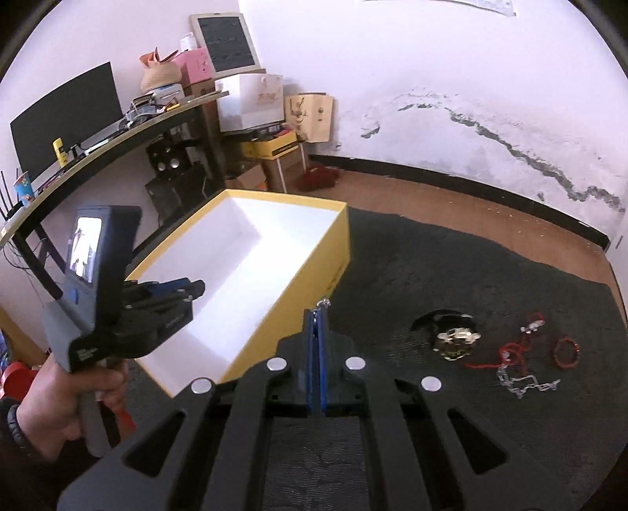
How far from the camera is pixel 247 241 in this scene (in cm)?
45.6

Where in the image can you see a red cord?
[510, 352]

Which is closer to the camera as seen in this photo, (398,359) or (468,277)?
(398,359)

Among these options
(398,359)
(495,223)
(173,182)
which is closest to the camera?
(398,359)

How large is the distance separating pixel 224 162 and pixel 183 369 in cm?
142.9

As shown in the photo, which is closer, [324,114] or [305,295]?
[305,295]

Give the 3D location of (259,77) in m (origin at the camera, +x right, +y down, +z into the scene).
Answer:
(-0.315, -1.008, 1.046)

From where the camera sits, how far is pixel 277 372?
0.073m

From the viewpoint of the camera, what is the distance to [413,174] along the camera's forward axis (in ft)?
4.673

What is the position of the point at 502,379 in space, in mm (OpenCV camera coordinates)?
(233, 153, 202)

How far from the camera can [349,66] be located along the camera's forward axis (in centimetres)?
113.5

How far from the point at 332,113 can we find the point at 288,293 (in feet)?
5.165

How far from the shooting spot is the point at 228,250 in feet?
1.448

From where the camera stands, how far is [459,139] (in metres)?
1.112

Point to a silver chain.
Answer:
[524, 385]

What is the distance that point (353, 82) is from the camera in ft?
3.947

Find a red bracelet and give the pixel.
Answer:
(567, 351)

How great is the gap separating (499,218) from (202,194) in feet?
5.424

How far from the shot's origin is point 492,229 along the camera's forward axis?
3.411 ft

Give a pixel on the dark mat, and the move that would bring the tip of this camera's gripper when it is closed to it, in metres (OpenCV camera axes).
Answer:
(471, 267), offset (0.259, -0.019, 0.212)

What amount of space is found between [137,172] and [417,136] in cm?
166.0
